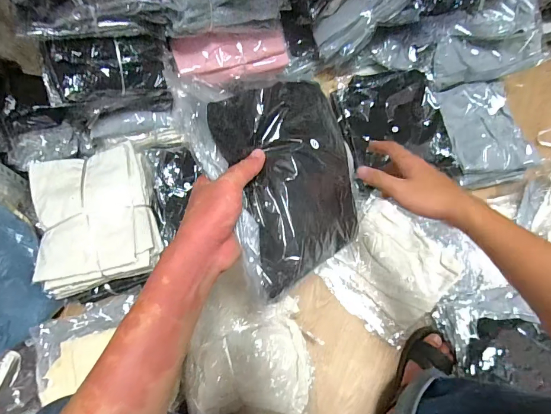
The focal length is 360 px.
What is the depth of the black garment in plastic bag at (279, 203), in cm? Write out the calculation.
Opposite edges: (242, 92), (329, 258)
Actual size: about 21.1 cm
Apparent size = sqrt((329 - 242)^2 + (258 - 92)^2) = 187 px
Distance from the camera = focal length * actual size / apparent size = 360 * 21.1 / 187 = 40.6 cm
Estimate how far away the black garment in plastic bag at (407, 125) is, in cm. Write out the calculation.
Opposite edges: (331, 93), (462, 174)
Actual size: about 34.0 cm
Apparent size = sqrt((462 - 331)^2 + (174 - 93)^2) = 154 px
Distance from the camera = focal length * actual size / apparent size = 360 * 34.0 / 154 = 79.5 cm
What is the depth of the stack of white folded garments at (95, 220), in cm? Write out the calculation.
Opposite edges: (95, 154), (95, 287)
Actual size: about 27.0 cm
Apparent size = 287 - 154 = 133 px
Distance from the camera = focal length * actual size / apparent size = 360 * 27.0 / 133 = 73.1 cm
